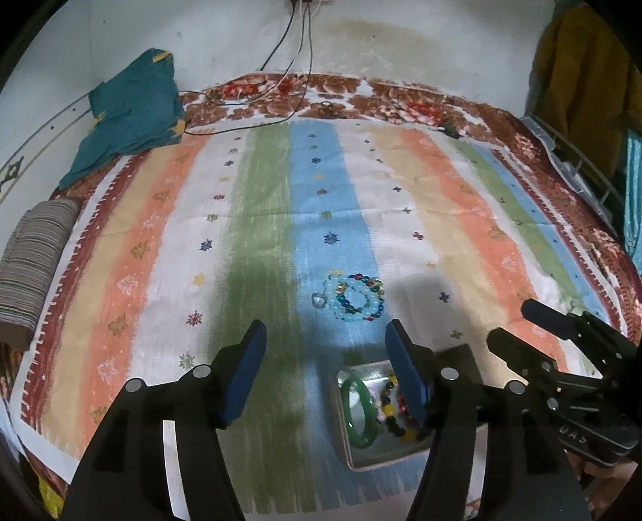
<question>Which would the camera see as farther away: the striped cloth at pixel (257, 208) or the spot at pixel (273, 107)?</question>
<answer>The spot at pixel (273, 107).</answer>
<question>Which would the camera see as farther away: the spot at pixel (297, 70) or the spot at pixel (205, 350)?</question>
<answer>The spot at pixel (297, 70).</answer>
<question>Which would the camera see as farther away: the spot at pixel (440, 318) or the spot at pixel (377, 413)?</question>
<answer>The spot at pixel (440, 318).</answer>
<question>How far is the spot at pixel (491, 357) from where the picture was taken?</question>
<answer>About 255mm.</answer>
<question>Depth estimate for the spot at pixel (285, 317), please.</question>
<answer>About 282mm.</answer>
